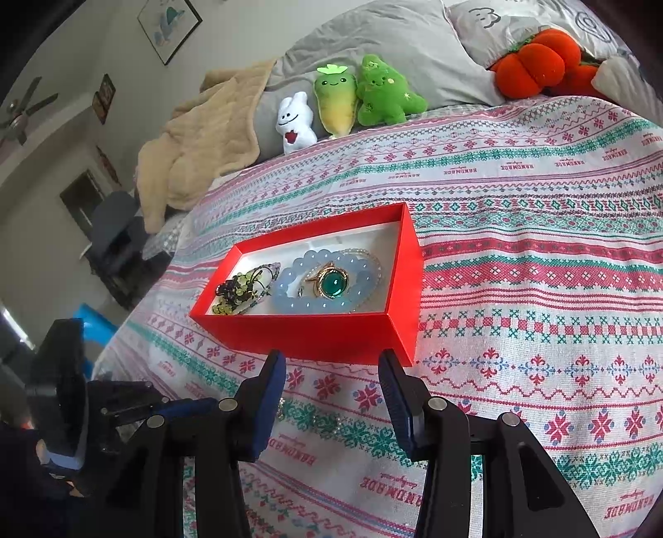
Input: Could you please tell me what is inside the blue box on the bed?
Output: The box on the bed is actually red, and it holds jewellery, including a beaded bracelet.
Input: Point <304, 97> is how far from the beige blanket @ <199, 145> in centimeters?
Output: Approximately 54.6 cm
Input: Which of the green stone @ <331, 284> and the beige blanket @ <199, 145> is at the front, depth-wise?
Output: The green stone
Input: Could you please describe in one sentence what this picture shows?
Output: A black two-fingered gripper is in front of a bed with a patterned cover, on which an open box of jewellery sits, with plush toys, pillows and a blanket further back.
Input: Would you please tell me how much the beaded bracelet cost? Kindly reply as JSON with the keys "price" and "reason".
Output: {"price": null, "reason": "The photo does not show what the bracelet cost."}
Input: From where the camera sits, does point <304, 97> lie nearer than point <422, 188>? Return a boolean.
Output: False
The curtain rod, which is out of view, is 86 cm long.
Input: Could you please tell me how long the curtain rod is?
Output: The curtain rod is 86 cm long.
Input: I need the actual distance from point <422, 188> to the green stone @ <331, 284>, not the on-screen one. Use centimeters.
Output: Approximately 18.0 cm
